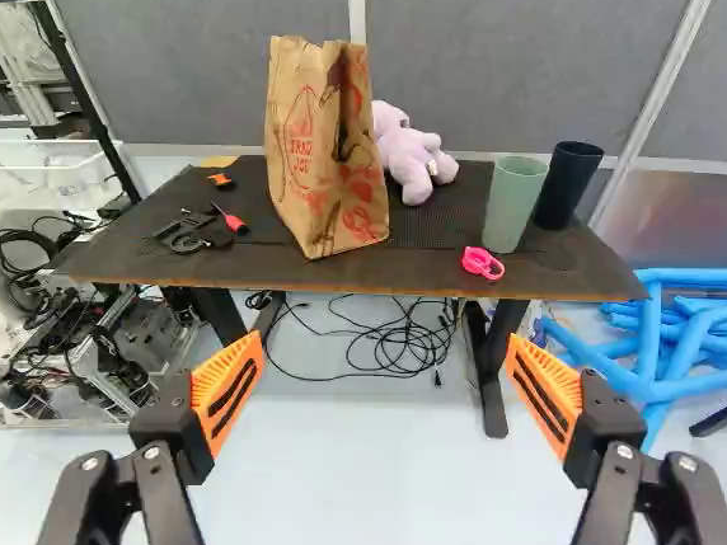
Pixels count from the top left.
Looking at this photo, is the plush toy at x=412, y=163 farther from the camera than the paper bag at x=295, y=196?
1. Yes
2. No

1.

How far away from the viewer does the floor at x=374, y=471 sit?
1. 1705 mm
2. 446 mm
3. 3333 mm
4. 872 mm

4.

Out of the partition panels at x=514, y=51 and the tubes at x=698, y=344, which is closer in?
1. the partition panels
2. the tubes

1.

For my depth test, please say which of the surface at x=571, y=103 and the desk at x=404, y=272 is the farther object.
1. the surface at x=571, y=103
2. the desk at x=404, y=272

1.

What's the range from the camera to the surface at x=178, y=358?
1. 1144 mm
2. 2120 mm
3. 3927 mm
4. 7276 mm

1.

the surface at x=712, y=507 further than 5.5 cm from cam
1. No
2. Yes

2.

